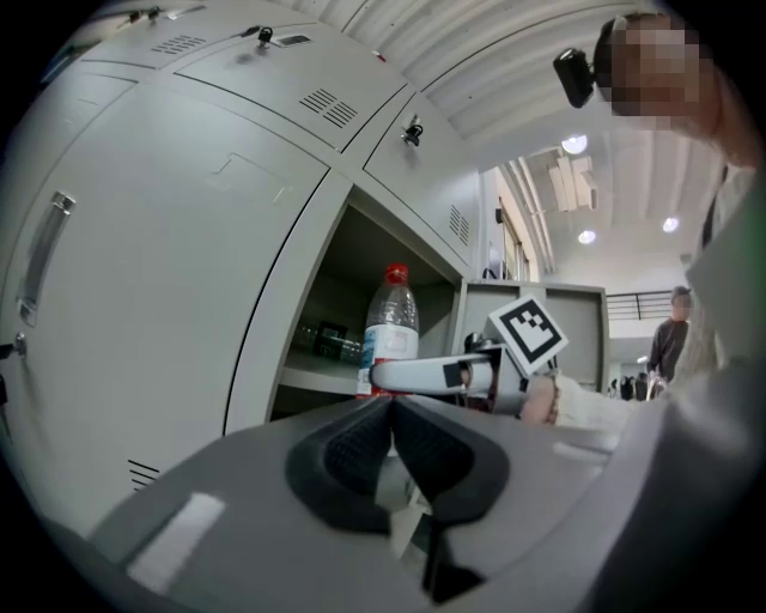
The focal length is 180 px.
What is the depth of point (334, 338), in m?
0.430
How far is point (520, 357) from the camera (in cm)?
12.7
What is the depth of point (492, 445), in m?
0.049
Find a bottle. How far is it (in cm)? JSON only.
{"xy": [391, 326], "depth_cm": 19.0}
